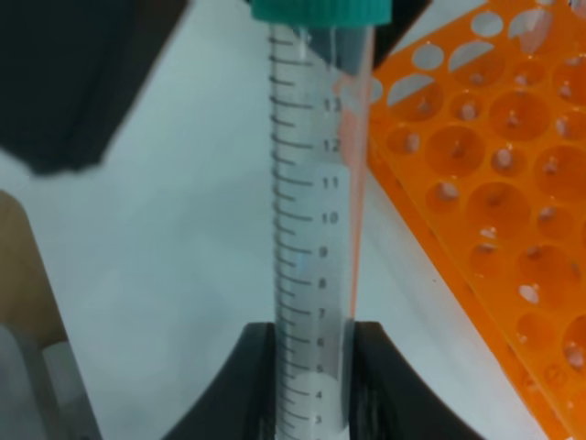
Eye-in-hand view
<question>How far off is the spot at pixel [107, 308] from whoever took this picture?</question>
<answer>Roughly 342 mm from the viewpoint.</answer>
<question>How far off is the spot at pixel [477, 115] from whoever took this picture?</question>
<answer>Roughly 294 mm from the viewpoint.</answer>
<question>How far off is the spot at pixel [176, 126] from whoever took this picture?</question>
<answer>Roughly 375 mm from the viewpoint.</answer>
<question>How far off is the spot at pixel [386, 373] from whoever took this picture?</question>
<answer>Roughly 91 mm from the viewpoint.</answer>
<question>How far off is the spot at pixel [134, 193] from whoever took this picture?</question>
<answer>Roughly 364 mm from the viewpoint.</answer>
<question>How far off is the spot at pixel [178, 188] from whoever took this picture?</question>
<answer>Roughly 360 mm from the viewpoint.</answer>
